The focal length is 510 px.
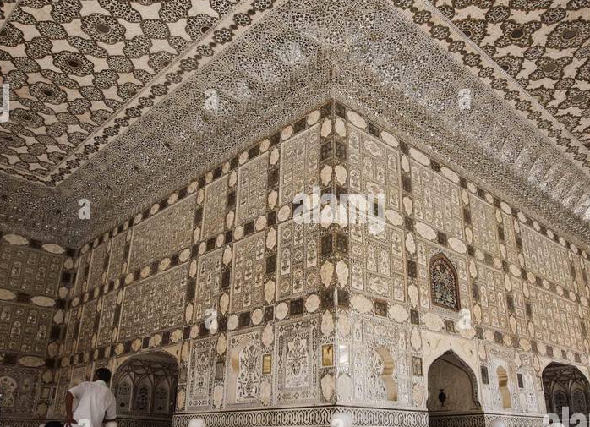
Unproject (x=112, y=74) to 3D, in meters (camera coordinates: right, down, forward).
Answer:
(-2.30, -1.74, 6.86)

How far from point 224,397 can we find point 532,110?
576 cm

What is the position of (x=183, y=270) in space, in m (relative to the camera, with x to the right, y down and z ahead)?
(-1.59, 0.85, 7.42)

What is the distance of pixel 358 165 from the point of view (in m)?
5.96

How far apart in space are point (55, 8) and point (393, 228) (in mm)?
4466

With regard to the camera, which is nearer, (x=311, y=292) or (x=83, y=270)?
(x=311, y=292)

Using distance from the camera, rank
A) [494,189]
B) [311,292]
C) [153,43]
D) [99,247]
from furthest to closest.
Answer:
[99,247], [494,189], [153,43], [311,292]

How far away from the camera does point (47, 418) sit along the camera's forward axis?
9118mm

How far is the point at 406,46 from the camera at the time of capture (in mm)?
6108

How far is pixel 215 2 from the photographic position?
18.8 feet

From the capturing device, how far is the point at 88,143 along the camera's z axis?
8221 millimetres

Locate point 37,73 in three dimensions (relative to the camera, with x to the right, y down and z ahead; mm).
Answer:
(-3236, -1754, 6908)

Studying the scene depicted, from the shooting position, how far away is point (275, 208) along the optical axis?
246 inches

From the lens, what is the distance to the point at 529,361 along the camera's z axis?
23.5ft

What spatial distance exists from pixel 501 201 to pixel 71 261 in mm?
8300

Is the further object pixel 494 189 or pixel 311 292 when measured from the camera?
pixel 494 189

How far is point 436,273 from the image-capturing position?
251 inches

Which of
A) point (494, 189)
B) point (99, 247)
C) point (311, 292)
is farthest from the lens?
point (99, 247)

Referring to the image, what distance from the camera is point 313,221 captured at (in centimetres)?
562

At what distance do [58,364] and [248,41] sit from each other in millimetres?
6970

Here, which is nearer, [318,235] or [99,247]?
[318,235]

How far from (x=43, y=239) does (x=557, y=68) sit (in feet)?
31.0

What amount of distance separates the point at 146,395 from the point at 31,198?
4169mm
